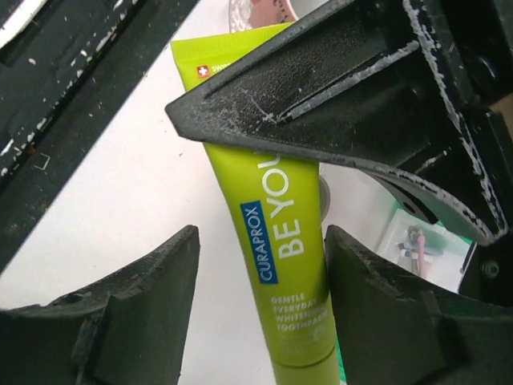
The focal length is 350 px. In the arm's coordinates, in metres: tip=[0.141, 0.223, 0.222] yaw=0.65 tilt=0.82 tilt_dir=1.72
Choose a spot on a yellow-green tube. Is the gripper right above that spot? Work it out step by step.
Yellow-green tube: pixel (268, 182)
Where the gripper would land: (262, 231)
Error right in the image ≈ -0.009 m
Error up in the image ≈ 0.026 m
Image right, in the arm's axes = (cos(yaw), sin(yaw)) = (cos(0.65), sin(0.65)) = (0.796, 0.605)
Image up, in the arm's axes = (-sin(yaw), cos(yaw)) = (-0.605, 0.796)
Move = error right * image right + error up * image up = -0.009 * (0.796, 0.605) + 0.026 * (-0.605, 0.796) = (-0.023, 0.015) m
New position = tip + move = (0.141, 0.223) + (-0.023, 0.015) = (0.118, 0.238) m
Length of the move = sqrt((-0.023)^2 + 0.015^2) = 0.027 m
Lined up (within 0.02 m)? 0.027 >= 0.02, so no
